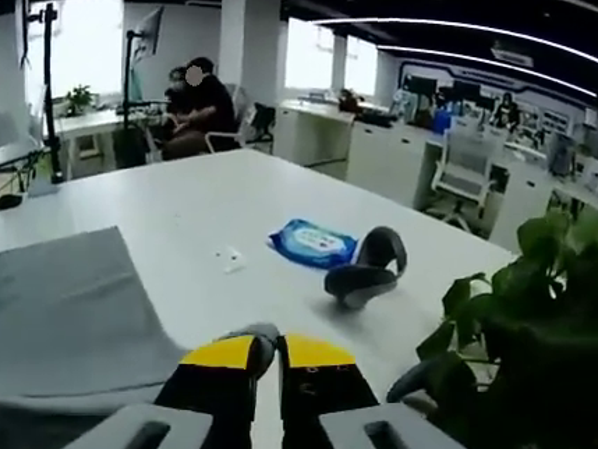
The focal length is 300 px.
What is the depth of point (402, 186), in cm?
248.4
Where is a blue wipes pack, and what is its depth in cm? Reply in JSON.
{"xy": [307, 244], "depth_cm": 59.5}
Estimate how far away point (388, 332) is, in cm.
40.2
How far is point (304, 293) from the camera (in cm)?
49.3
